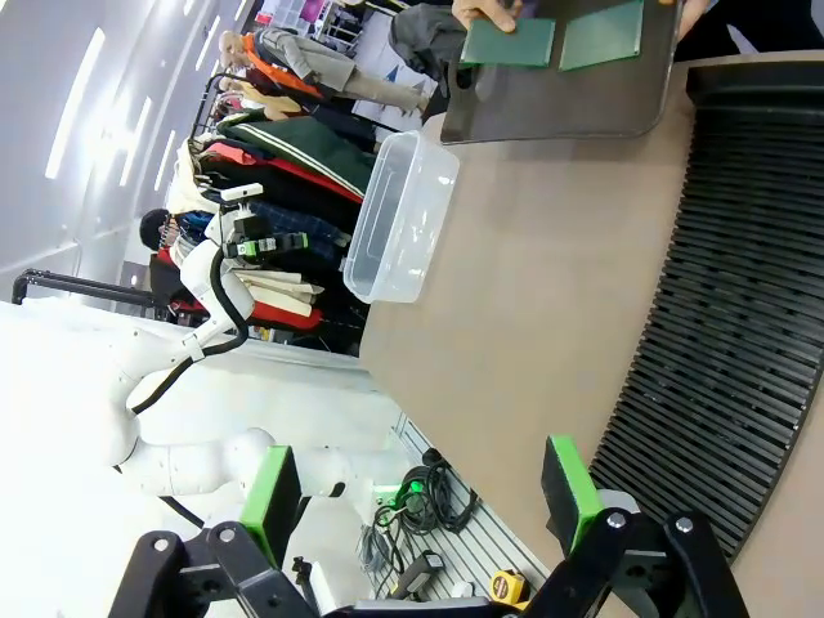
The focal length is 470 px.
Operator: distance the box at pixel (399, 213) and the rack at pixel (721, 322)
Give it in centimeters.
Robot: 56.6cm
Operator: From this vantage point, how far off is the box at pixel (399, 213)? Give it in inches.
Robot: 30.9in
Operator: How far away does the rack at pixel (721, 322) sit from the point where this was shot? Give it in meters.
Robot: 0.329m
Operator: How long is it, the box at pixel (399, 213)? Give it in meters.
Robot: 0.301m
